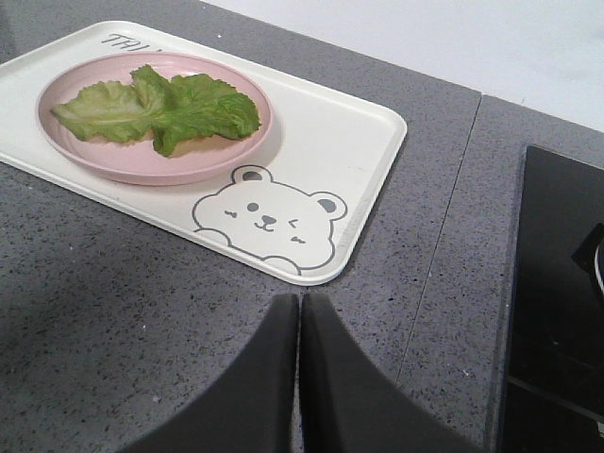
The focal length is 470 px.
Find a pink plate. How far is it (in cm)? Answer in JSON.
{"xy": [198, 159], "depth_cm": 40.3}
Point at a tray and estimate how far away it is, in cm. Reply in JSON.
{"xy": [286, 214], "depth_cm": 37.8}
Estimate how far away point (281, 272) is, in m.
0.326
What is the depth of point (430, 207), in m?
0.419
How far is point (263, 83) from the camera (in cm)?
52.8
